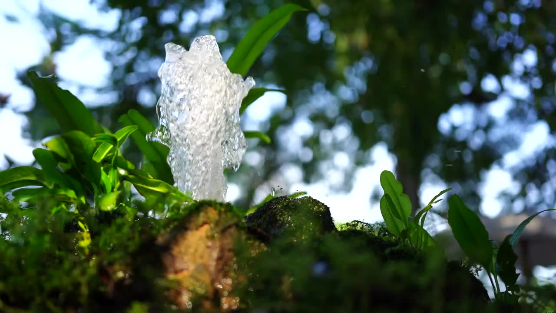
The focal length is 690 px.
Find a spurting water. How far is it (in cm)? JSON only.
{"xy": [200, 117], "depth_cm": 80.6}
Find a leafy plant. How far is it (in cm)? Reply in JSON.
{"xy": [402, 213], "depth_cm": 77.1}
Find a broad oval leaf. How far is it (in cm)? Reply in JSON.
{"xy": [259, 38], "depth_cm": 98.9}
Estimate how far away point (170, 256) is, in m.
0.525
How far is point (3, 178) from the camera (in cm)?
78.7
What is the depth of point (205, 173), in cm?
81.3
